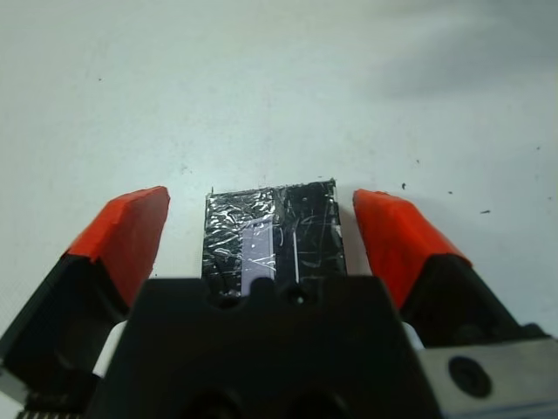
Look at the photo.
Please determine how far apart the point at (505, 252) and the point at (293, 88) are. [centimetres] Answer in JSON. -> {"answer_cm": 13.1}
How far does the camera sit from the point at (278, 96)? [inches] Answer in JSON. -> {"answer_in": 6.1}
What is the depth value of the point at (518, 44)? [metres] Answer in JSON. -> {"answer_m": 0.131}
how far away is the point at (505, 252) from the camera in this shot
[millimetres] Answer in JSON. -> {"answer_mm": 106}
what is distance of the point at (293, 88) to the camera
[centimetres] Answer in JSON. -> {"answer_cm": 15.4}
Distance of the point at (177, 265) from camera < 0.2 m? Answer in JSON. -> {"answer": true}
